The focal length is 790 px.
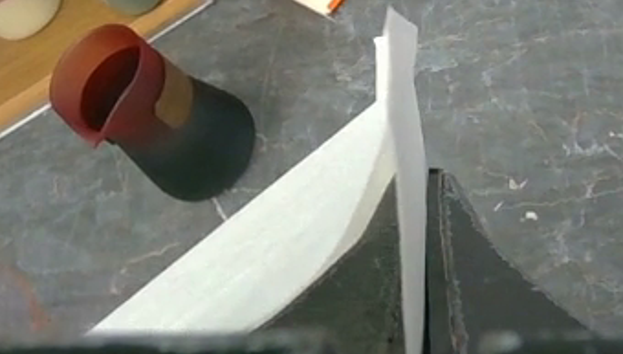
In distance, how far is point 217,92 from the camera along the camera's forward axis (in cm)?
60.2

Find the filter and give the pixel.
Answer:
[268,233]

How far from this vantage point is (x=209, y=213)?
617 millimetres

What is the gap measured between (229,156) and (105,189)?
0.418ft

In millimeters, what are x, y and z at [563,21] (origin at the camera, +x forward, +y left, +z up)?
(538, -180, 111)

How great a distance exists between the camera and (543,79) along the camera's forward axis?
53.1cm

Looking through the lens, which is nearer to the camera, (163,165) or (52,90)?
(52,90)

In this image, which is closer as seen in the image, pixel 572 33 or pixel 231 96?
pixel 572 33

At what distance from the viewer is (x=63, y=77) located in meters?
0.549

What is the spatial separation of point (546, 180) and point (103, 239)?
1.149 feet

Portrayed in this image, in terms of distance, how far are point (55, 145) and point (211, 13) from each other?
0.174 meters

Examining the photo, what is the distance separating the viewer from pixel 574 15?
21.10 inches

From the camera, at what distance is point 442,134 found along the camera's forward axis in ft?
1.806

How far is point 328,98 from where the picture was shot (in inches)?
23.89

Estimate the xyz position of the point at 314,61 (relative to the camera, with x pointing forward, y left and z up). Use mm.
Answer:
(626, -4, 92)

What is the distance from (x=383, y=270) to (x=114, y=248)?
0.572 metres

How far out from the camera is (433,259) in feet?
0.335

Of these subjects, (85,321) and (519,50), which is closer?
(519,50)
